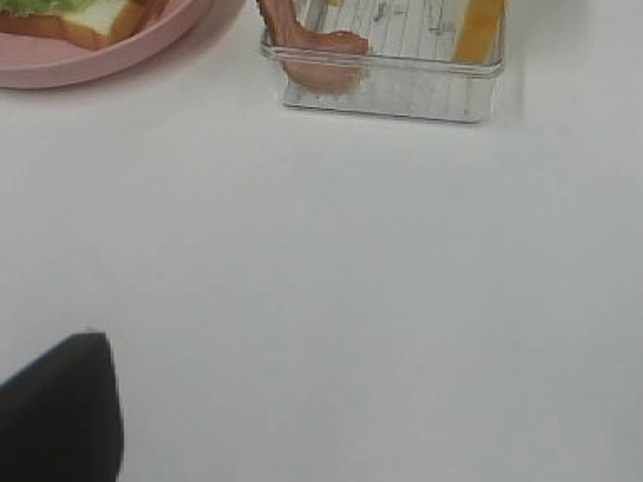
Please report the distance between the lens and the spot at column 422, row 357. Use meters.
The camera is 0.39m from the spot at column 422, row 357.
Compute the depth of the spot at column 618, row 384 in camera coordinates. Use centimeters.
The camera is 37cm from the spot at column 618, row 384.
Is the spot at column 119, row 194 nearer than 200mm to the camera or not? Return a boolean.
false
